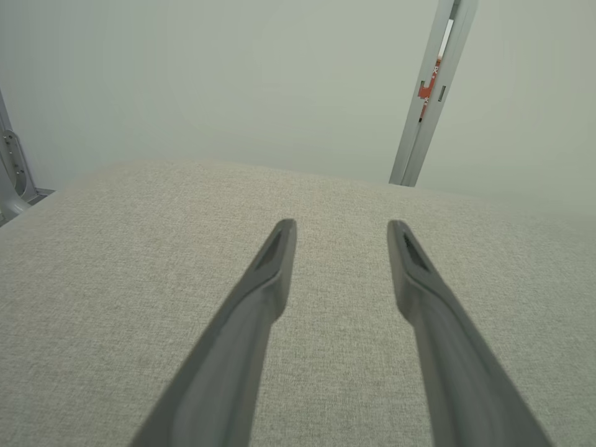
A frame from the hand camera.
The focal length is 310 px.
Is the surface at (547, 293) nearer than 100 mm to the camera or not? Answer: no
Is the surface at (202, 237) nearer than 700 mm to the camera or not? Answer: yes
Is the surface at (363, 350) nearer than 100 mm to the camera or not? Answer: no
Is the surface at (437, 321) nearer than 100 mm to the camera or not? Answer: yes
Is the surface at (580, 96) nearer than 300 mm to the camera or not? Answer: no
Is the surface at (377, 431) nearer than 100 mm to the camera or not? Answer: no
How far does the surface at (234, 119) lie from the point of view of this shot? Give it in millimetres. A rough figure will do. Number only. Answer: 738
